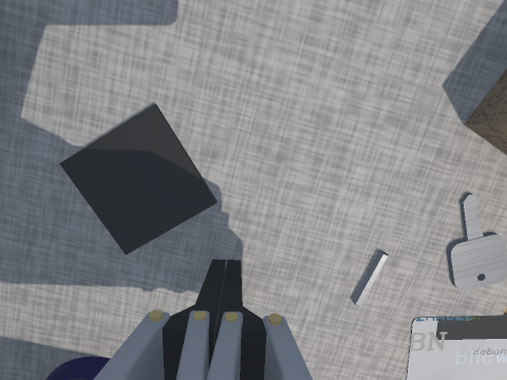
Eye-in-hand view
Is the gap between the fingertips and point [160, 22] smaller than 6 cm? no
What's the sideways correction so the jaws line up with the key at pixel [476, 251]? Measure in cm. 12.3 cm right, more or less.
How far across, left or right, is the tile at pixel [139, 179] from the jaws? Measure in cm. Best guess: 3.9 cm left.
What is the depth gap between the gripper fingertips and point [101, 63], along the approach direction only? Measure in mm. Looks like 7 mm.
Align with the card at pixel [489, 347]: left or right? My answer: right.
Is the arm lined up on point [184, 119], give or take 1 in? no
